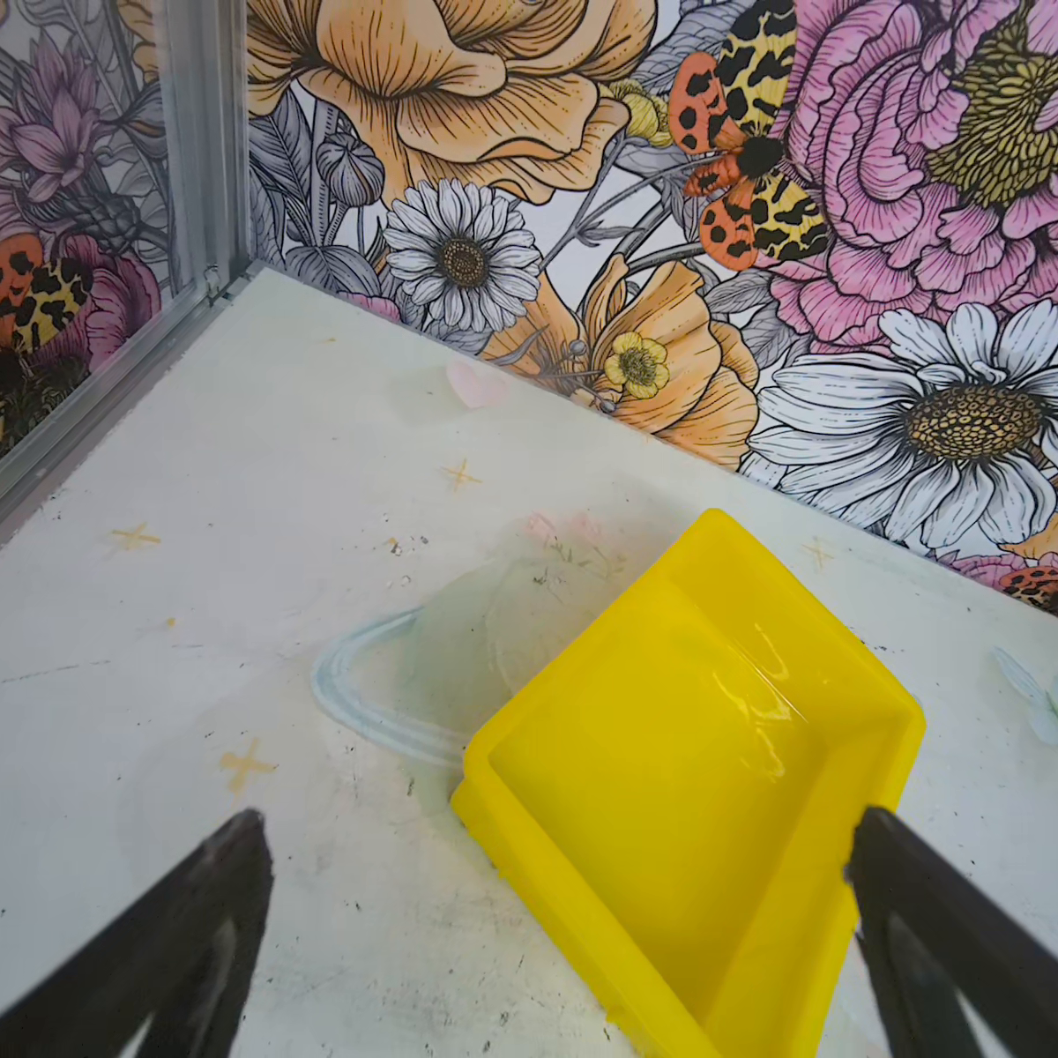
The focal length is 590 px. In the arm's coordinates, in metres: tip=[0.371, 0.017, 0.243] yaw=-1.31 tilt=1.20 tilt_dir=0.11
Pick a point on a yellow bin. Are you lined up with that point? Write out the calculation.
Yellow bin: at (682, 769)
Spot straight below the gripper: (370, 986)
Error right in the picture: about 0.168 m
Error up in the picture: about 0.103 m
Picture right, in the arm's axes = (cos(yaw), sin(yaw)) = (cos(-1.31), sin(-1.31)) = (0.258, -0.966)
Picture up, in the arm's axes = (-sin(yaw), cos(yaw)) = (0.966, 0.258)
Move = error right * picture right + error up * picture up = 0.168 * (0.258, -0.966) + 0.103 * (0.966, 0.258) = (0.143, -0.136) m
Target = tip + move = (0.371, 0.017) + (0.143, -0.136) = (0.514, -0.119) m
Distance to move = sqrt(0.143^2 + (-0.136)^2) = 0.197 m
Lined up (within 0.02 m)? 0.197 >= 0.02, so no
